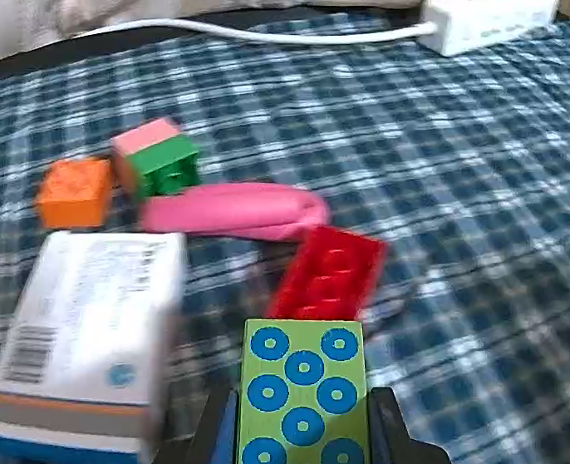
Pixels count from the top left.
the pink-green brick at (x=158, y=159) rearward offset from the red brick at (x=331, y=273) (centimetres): 3.6
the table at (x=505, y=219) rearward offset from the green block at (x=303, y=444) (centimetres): 15.3
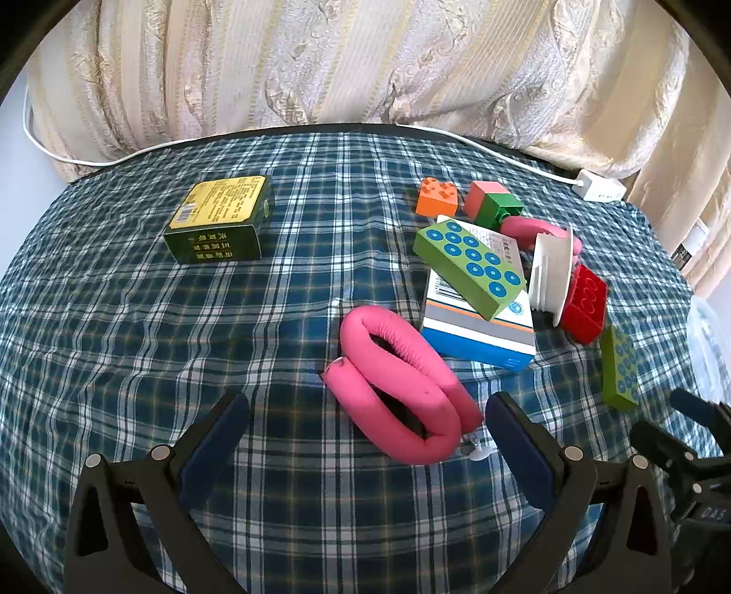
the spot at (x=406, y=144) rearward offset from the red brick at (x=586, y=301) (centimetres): 17.1
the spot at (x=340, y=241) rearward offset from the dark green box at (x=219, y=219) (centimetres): 3.8
